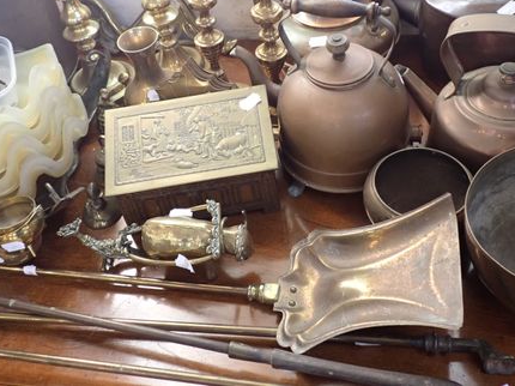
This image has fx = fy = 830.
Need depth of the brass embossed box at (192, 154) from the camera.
0.961 meters
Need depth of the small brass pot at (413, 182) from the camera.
0.947 meters
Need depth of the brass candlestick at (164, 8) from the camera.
1.078 meters
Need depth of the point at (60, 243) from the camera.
0.999 meters
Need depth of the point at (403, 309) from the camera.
0.832 meters
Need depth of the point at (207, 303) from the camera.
0.917 meters
